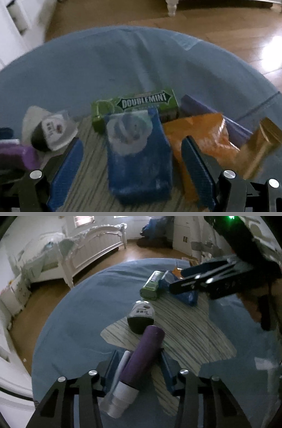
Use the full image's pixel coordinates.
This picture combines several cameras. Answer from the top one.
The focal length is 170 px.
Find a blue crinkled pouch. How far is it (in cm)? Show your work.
Position in the image: (140, 163)
Endpoints: (107, 158), (171, 154)
Size in the image = √((171 - 107)² + (158 - 154)²) = 64 px
Real size ≈ 4.7 cm
Depth = focal length × real size / size in the image = 170 × 4.7 / 64 = 12.5 cm
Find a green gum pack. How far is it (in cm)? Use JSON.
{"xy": [137, 104], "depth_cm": 15.4}
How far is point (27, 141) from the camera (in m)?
0.163
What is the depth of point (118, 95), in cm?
18.3
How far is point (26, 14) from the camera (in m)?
0.828
